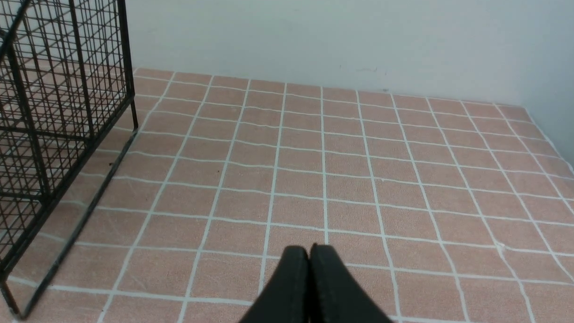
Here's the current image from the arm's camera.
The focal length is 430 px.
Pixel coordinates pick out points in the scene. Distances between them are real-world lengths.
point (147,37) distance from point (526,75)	0.50 meters
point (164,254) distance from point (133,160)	0.13 meters
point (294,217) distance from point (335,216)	0.04 meters
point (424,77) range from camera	0.57 meters
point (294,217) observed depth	0.37 meters
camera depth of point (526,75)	0.56 meters
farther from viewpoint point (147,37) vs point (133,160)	Point (147,37)
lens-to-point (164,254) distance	0.33 meters
